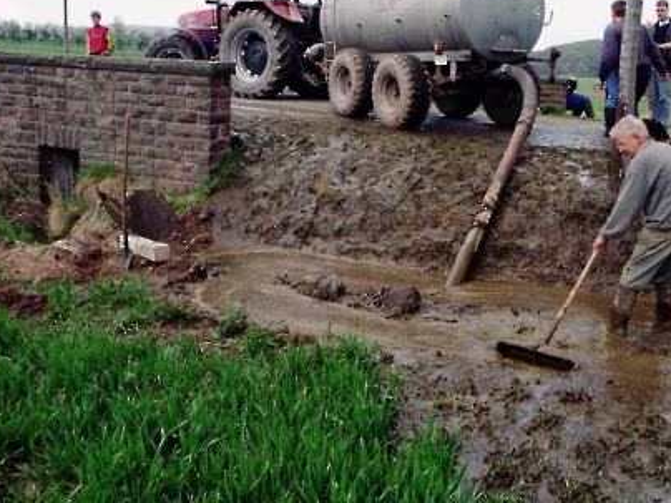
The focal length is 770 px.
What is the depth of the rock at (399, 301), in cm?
671.1
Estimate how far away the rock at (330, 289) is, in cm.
706.6
